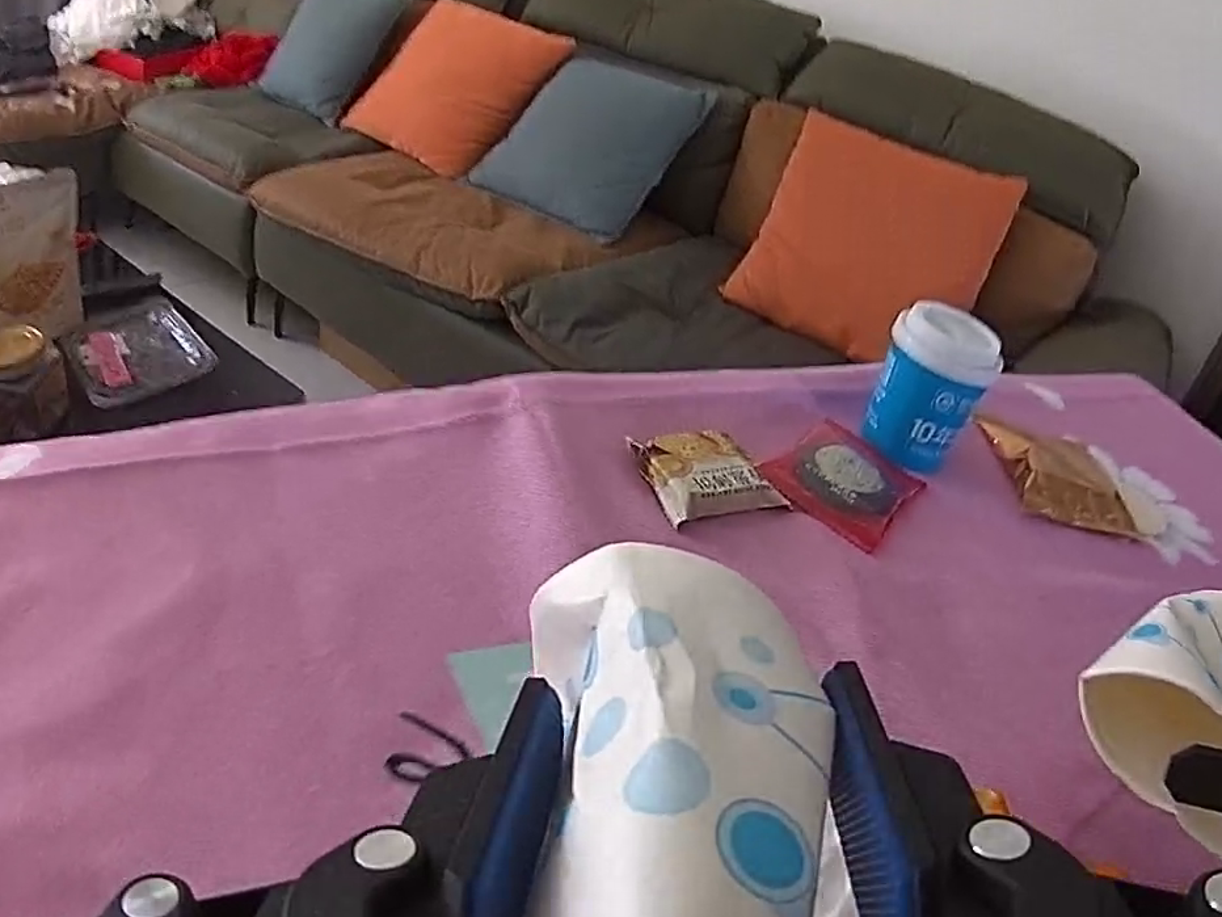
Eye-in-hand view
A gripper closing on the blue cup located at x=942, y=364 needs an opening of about 5cm.
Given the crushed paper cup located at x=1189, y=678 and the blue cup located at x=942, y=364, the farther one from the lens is the blue cup.
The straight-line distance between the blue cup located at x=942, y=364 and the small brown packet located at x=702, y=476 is 13cm.
